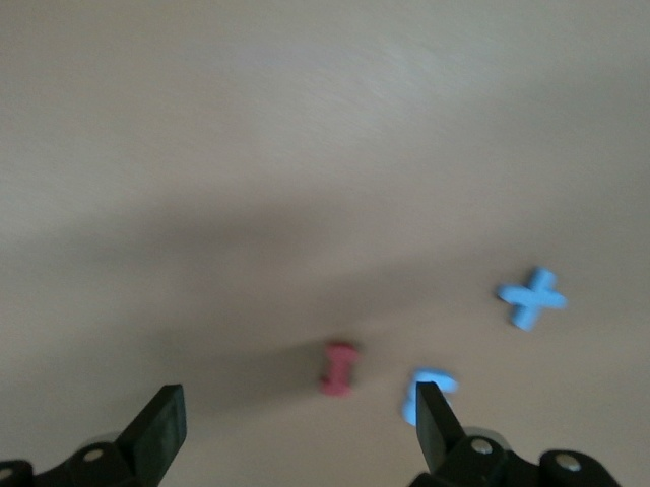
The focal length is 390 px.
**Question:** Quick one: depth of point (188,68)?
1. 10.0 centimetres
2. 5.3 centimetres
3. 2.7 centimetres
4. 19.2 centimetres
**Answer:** 4.

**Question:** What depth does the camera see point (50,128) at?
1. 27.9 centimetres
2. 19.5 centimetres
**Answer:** 2.

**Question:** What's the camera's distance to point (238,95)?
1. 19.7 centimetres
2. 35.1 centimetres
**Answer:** 1.

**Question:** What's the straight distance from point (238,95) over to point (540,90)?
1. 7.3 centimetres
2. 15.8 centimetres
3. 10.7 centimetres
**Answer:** 2.

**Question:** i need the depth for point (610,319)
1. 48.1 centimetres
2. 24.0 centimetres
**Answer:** 2.

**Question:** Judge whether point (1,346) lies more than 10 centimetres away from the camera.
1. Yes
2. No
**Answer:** 1.

